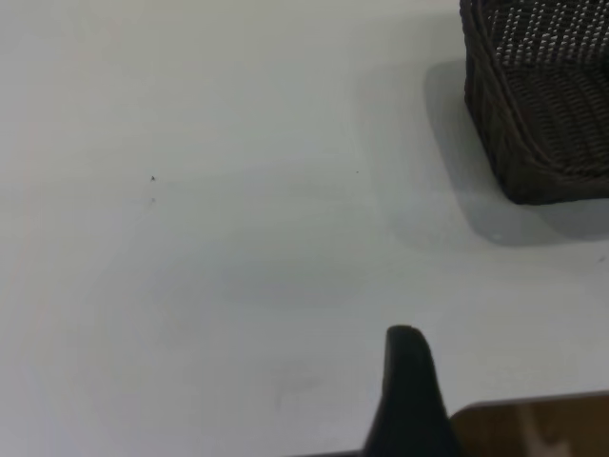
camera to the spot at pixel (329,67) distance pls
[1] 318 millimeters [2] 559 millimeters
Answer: [2]
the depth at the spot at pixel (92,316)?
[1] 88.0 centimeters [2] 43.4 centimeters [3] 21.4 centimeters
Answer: [2]
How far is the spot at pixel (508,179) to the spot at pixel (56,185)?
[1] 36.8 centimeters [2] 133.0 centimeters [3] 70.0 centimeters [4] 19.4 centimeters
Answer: [1]
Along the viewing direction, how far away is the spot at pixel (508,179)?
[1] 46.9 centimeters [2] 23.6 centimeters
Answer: [1]
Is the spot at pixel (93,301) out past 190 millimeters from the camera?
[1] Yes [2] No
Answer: [1]
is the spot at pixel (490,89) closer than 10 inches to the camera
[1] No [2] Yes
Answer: [1]
